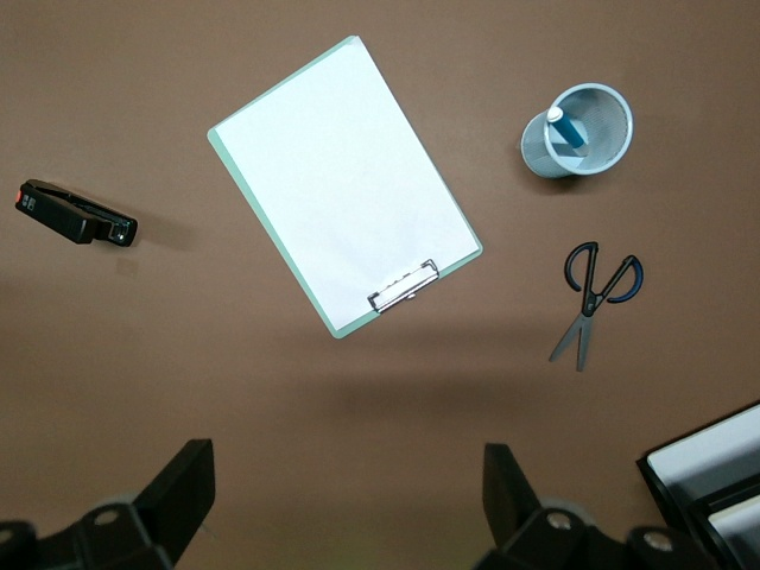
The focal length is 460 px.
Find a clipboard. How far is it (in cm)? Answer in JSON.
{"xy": [344, 178], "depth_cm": 57.3}
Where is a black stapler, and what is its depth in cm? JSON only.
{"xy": [74, 214], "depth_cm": 50.9}
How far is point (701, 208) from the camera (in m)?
0.561
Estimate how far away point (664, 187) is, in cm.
56.0
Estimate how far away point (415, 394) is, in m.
0.602
